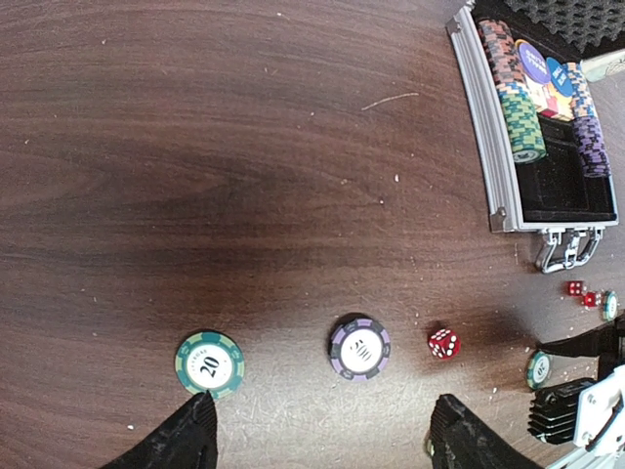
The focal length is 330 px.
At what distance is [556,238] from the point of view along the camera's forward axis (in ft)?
0.76

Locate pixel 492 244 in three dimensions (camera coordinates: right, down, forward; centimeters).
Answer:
(13.8, 0.1, 24.1)

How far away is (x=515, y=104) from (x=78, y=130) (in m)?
0.31

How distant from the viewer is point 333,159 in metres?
0.21

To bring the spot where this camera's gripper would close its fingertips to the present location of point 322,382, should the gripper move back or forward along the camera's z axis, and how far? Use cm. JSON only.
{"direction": "forward", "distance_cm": 9.8}

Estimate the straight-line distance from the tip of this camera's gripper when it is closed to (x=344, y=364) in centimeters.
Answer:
9.9

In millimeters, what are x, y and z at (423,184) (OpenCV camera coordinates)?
(73, -42, 225)

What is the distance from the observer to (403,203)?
0.716 ft

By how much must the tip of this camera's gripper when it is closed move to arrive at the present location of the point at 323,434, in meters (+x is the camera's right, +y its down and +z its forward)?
(0.001, 0.069, 0.094)

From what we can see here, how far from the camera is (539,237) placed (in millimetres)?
261

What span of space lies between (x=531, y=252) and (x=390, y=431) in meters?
0.20

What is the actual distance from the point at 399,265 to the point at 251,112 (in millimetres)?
138

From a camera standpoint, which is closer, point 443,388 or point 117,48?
point 117,48

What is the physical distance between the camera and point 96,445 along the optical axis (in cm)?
14.4

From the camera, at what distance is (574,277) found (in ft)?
0.91

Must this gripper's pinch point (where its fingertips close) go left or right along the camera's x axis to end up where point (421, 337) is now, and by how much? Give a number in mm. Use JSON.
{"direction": "right", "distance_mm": 68}

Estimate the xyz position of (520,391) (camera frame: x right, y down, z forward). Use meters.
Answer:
(0.182, 0.134, 0.241)

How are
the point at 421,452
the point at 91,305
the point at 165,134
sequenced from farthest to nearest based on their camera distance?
the point at 421,452 → the point at 165,134 → the point at 91,305

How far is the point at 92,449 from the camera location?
0.14 m

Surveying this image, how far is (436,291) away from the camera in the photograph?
0.722 feet

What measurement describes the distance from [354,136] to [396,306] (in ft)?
0.38

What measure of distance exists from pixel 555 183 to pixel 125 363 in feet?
1.27

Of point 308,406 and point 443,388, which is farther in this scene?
point 443,388

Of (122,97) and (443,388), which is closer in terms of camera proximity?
(122,97)

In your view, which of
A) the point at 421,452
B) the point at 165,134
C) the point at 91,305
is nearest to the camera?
the point at 91,305

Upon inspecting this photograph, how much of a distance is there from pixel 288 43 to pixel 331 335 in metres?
0.20

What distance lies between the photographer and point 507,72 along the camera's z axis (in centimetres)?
21.7
